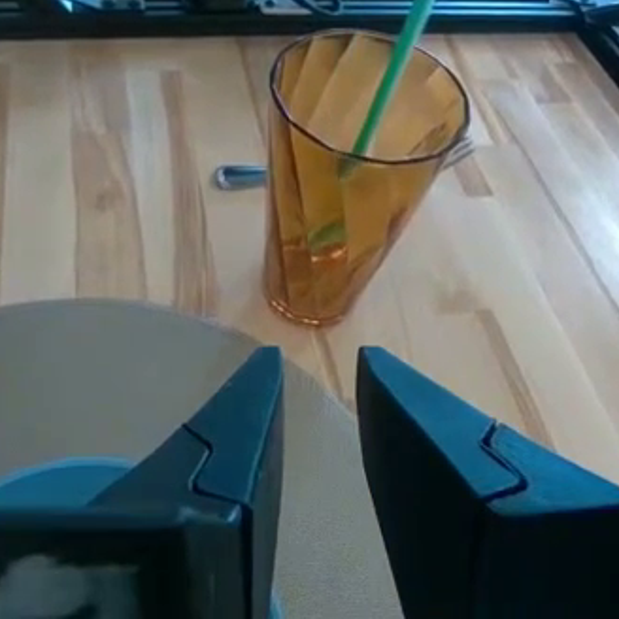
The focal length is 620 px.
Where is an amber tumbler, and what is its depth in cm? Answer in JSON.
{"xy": [346, 195], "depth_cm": 27.0}
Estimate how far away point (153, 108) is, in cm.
47.6
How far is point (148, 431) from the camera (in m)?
0.331
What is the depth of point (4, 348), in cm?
34.8
